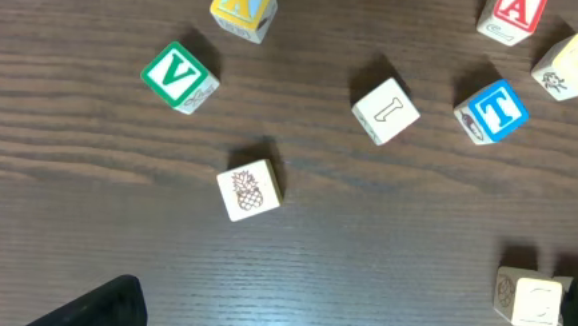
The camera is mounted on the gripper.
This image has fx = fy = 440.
Prompt: In Hebrew reading order, which of the red-faced cube at 514,7 or the white picture cube at 383,110 would be read last?
Response: The white picture cube.

Prompt: If this picture were rotated 90 degrees counterclockwise, which of the yellow-faced cube at 570,68 or the red-faced cube at 514,7 would be further left?
Response: The red-faced cube.

Prompt: If this photo were printed on thin paper and viewed through the back against a light, would the red-faced cube at 514,7 appear to the left or right of the white picture cube at 383,110?
Response: Left.

Prompt: Turned upside down by a half turn, would the image show the yellow-faced cube at 570,68 in its right half?
Response: No.

Prompt: Should someone push the yellow-faced cube at 570,68 rightward, as the camera sees it, to bring it within the gripper's reach?
Response: No.

Prompt: Which of the red-faced cube at 514,7 or the white picture cube at 383,110 sits with a smaller gap to the image's lower border?
Response: The white picture cube.

